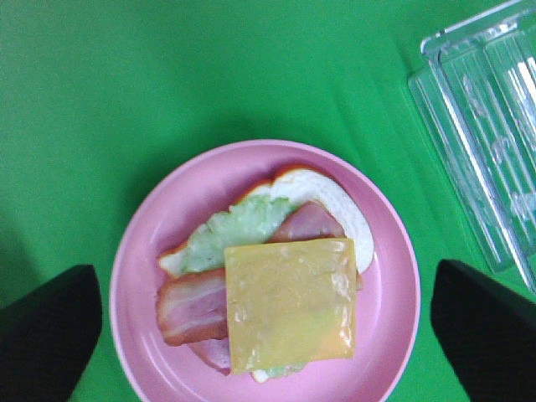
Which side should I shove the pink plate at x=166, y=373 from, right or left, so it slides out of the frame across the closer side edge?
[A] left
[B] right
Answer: B
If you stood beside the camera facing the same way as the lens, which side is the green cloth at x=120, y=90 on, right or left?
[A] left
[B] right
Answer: A
